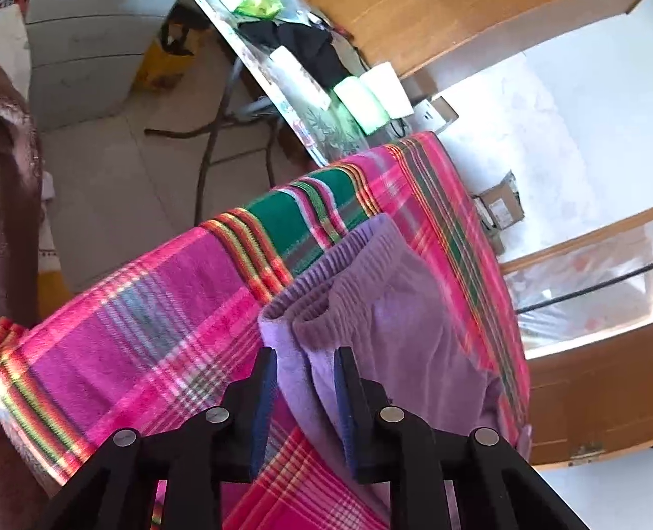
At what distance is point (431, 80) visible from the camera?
1.075m

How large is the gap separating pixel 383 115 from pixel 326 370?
60.2 cm

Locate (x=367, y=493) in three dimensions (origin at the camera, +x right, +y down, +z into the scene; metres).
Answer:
(0.030, 0.154, 0.166)

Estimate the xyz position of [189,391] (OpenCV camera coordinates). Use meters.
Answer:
(-0.061, 0.056, 0.120)

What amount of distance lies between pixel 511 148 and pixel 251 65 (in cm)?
134.5

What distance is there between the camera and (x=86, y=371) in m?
0.089

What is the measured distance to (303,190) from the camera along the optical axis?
215mm

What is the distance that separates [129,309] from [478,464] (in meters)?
0.136

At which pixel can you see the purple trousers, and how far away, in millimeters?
[390, 312], 202 millimeters

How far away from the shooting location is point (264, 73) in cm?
44.8

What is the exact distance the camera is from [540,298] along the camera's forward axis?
1670 mm

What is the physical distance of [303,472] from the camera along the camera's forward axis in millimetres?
145

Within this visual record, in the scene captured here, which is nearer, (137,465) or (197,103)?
(137,465)

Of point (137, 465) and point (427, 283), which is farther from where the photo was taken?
point (427, 283)

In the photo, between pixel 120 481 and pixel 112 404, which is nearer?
pixel 120 481

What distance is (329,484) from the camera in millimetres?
154

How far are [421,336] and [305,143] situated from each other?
15.04 inches

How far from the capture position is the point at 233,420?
0.074m
